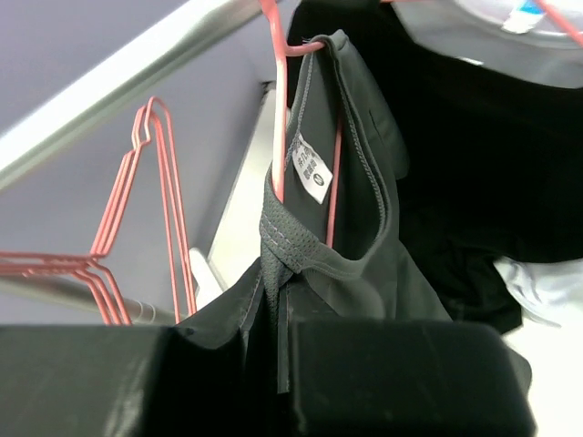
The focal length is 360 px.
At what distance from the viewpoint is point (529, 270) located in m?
0.451

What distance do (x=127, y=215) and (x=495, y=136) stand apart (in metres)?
0.456

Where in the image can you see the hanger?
[279,118]

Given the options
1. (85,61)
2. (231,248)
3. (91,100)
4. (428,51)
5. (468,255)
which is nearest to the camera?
(91,100)

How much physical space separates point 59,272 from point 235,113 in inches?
20.96

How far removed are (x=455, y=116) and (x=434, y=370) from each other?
0.355 m

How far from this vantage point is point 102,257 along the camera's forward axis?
246 millimetres

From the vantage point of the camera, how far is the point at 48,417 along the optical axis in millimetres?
29

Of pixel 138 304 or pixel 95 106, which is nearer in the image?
pixel 95 106

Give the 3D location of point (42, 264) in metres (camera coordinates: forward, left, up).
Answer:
(0.203, 0.141, -0.023)

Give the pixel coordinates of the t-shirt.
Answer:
(364, 209)

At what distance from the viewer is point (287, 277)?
109mm

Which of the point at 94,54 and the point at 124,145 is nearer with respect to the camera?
the point at 94,54

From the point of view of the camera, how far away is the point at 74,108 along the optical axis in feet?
0.517

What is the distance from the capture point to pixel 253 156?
0.702m

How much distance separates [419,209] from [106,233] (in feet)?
1.350

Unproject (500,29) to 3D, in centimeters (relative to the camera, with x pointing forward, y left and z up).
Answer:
(32.0, -19.4, 17.7)

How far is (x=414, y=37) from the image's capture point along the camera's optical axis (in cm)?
31.5

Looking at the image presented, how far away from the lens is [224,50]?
0.635 m
